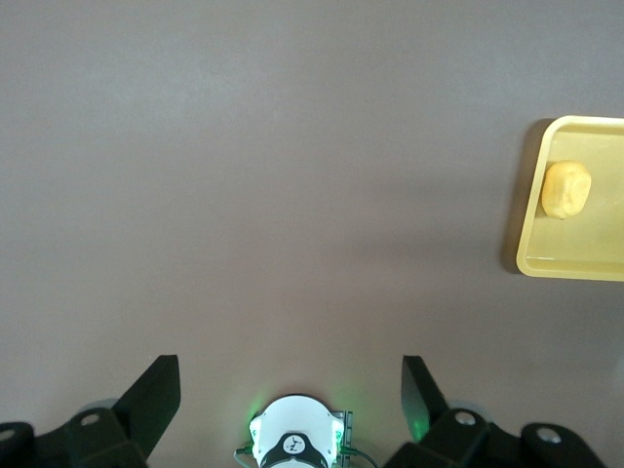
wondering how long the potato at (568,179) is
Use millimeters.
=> 91 mm
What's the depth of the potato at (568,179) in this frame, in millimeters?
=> 569 mm
